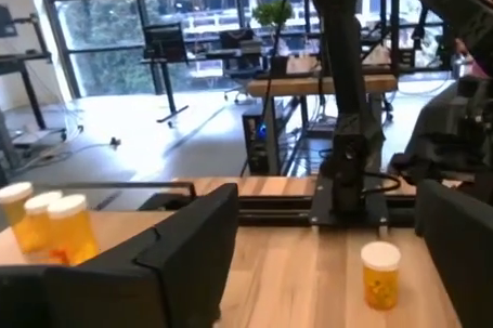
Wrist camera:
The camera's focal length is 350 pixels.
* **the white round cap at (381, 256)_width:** 45 mm
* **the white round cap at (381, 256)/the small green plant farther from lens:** the small green plant
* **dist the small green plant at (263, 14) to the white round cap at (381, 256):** 1762 mm
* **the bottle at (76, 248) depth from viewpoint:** 290 mm
